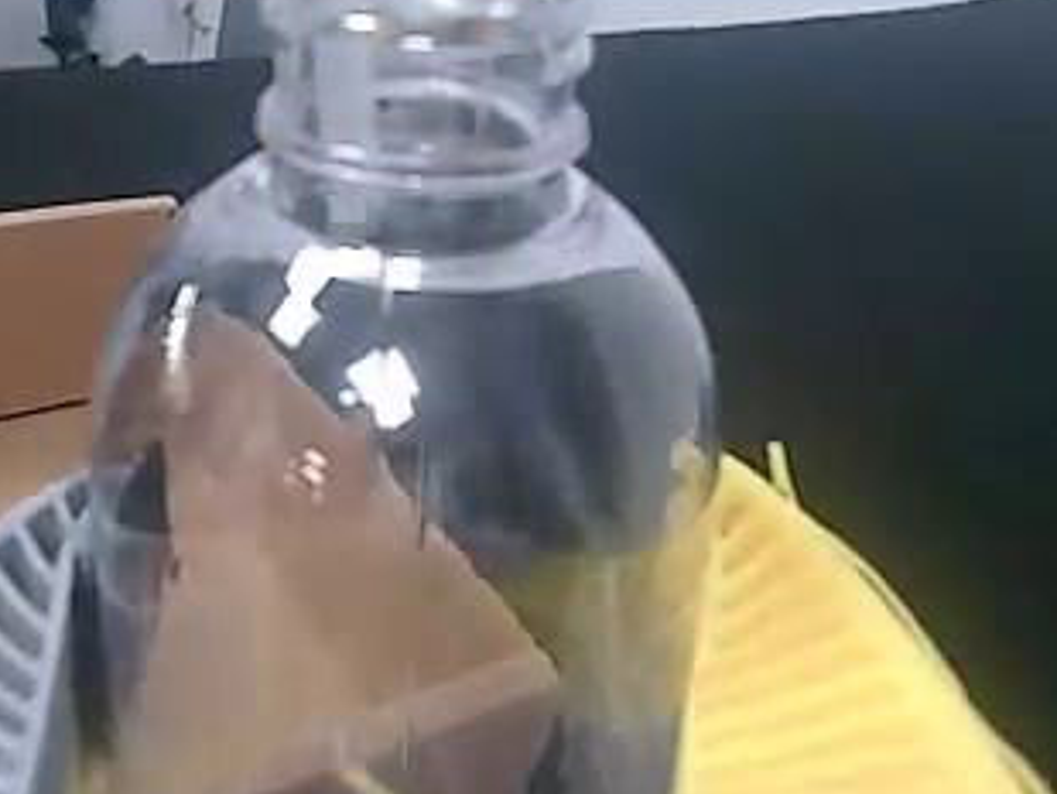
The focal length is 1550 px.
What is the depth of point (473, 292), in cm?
9.6
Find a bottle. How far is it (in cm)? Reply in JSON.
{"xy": [401, 474], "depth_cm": 9.5}
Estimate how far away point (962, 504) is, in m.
0.406
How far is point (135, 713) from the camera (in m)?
0.106
